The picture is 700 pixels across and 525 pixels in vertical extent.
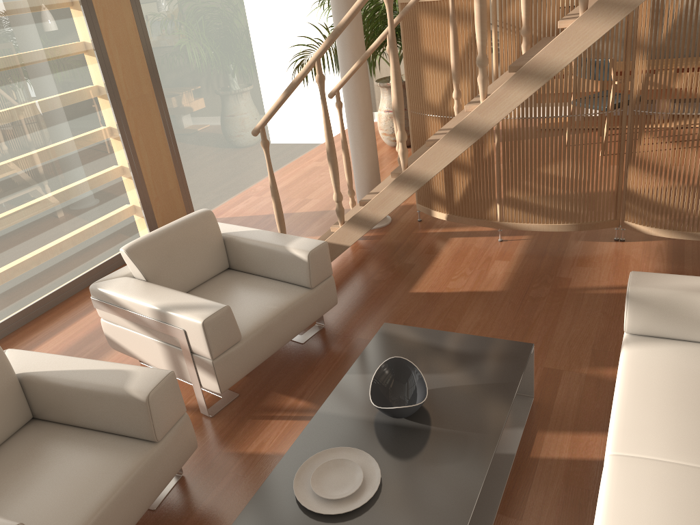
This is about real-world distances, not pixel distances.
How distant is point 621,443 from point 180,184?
425cm

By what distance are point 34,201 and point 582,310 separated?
3.51 m

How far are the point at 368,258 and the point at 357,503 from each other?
8.11 ft

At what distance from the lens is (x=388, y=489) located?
77.9 inches

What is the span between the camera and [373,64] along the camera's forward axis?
20.5ft

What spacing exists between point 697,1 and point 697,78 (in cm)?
283

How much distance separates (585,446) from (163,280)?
2133 mm

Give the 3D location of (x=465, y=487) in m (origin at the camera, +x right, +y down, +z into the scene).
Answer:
(0.37, 0.72, 1.94)

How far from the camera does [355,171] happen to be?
4.62 meters

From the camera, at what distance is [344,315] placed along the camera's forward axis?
361cm

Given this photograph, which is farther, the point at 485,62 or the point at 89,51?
the point at 89,51

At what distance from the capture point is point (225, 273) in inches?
134

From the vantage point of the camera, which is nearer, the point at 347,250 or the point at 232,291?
the point at 232,291

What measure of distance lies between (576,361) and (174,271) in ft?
6.81

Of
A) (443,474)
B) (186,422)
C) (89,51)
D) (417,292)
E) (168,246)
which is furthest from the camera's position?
(89,51)

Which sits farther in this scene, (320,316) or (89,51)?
(89,51)

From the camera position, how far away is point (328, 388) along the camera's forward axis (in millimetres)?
2991

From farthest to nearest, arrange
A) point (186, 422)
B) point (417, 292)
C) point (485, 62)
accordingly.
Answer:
point (417, 292)
point (485, 62)
point (186, 422)

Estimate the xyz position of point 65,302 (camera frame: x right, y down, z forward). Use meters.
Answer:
(-2.00, 0.28, 4.28)

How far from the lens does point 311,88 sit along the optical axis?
705cm

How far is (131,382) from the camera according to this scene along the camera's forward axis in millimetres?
2233

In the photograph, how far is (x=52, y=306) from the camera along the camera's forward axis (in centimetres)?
423

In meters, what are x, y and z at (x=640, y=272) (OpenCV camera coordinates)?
(1.18, 0.04, 2.46)
